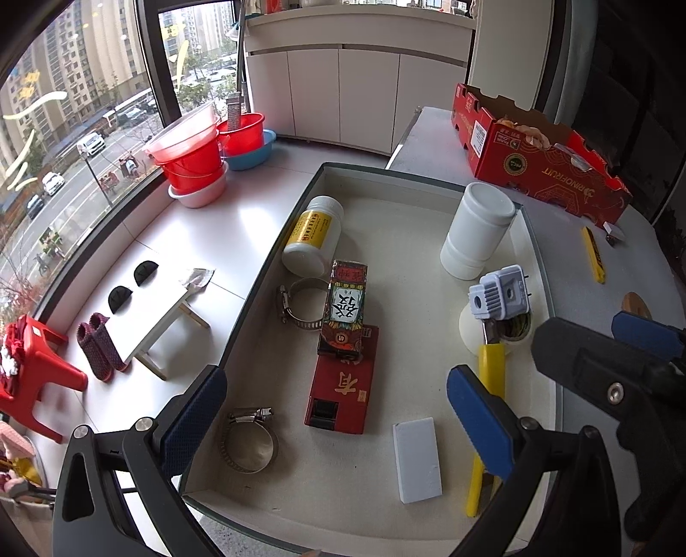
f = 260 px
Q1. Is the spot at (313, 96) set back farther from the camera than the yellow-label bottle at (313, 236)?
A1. yes

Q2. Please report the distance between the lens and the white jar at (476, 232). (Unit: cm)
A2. around 15 cm

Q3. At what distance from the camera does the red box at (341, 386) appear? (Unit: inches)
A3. around 6 in

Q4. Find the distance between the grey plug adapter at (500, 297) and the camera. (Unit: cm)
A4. around 13 cm

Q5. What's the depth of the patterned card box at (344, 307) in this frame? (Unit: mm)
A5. around 157 mm

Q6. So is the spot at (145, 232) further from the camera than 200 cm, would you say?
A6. no

